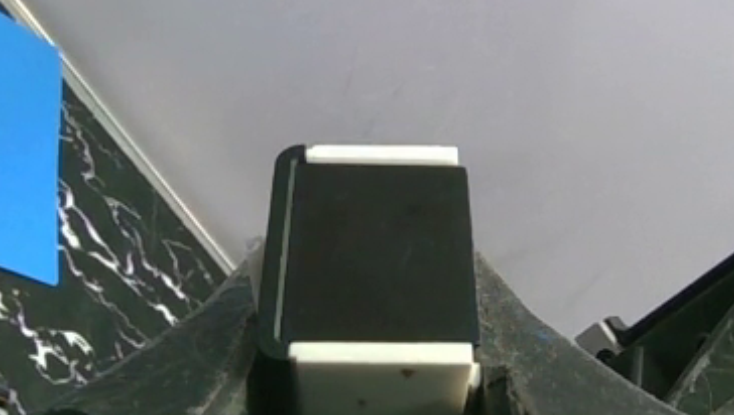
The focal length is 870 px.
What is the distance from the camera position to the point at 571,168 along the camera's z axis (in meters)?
0.854

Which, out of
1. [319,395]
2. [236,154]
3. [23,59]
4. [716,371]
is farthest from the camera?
[236,154]

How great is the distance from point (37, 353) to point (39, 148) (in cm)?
16.8

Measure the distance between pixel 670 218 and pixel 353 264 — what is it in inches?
32.88

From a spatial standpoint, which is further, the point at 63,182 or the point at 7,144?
the point at 63,182

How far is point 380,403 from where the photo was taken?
0.095 m

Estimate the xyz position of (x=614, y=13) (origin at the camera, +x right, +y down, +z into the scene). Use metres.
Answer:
(0.223, -0.176, 0.772)

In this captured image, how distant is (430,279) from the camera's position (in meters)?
0.094

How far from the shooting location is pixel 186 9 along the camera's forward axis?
2.654ft

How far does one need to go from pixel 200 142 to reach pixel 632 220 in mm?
441

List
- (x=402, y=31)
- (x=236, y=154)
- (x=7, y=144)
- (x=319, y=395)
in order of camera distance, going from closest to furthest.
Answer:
1. (x=319, y=395)
2. (x=7, y=144)
3. (x=402, y=31)
4. (x=236, y=154)

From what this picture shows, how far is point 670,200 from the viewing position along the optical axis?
86.2cm

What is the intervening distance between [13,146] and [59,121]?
84 millimetres

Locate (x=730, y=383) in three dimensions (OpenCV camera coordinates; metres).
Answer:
(0.077, 0.037, 0.184)

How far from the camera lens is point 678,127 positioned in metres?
0.823

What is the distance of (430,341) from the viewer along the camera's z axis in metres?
0.090

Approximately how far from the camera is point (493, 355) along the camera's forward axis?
0.307 feet

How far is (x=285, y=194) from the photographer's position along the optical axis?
0.101m

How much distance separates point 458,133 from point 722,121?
0.251m

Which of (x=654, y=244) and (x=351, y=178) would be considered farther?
(x=654, y=244)

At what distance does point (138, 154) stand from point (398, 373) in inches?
30.13

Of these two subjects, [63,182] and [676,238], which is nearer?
[63,182]

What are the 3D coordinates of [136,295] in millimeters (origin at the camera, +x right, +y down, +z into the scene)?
(-187, 70, 719)
